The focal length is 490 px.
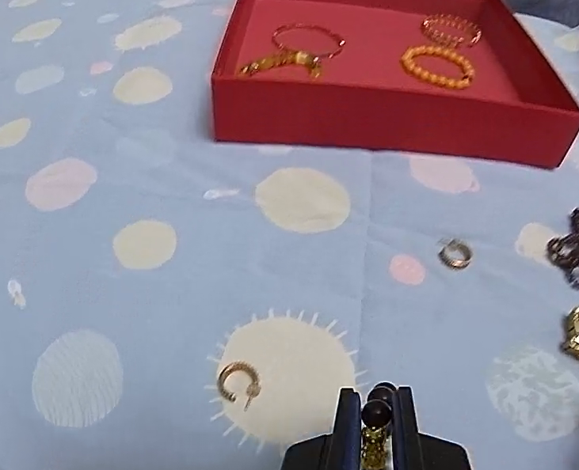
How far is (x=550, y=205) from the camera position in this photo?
0.943ft

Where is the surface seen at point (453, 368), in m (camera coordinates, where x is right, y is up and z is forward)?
(0.076, -0.062, 0.212)

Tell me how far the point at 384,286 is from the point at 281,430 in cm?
9.0

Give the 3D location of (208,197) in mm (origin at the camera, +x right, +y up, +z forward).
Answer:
(-46, 22, 276)

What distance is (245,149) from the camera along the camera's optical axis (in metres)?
0.303

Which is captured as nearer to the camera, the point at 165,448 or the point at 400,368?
the point at 165,448

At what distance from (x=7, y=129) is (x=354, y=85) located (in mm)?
253

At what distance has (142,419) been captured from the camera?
192mm

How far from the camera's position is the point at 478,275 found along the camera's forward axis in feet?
0.811

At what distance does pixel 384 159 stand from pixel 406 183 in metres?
0.024

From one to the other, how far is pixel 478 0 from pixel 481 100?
0.809 ft

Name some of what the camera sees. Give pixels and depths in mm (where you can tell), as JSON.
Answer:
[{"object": "gold hoop", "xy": [238, 383]}, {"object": "silver ring", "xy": [455, 252]}, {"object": "red box", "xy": [375, 130], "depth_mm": 295}]

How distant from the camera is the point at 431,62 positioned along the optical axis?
0.395 meters

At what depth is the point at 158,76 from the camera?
359 millimetres

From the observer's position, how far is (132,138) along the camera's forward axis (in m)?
0.309

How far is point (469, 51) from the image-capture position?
0.417 meters

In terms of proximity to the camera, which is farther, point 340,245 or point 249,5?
point 249,5
